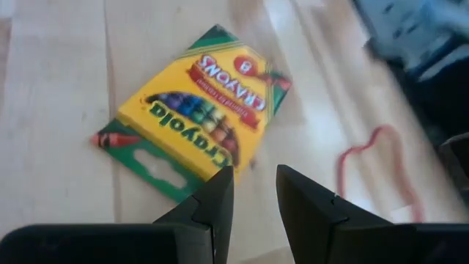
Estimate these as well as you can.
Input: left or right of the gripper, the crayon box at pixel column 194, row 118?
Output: left
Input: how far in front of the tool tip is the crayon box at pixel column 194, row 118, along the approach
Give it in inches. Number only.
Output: 1.2
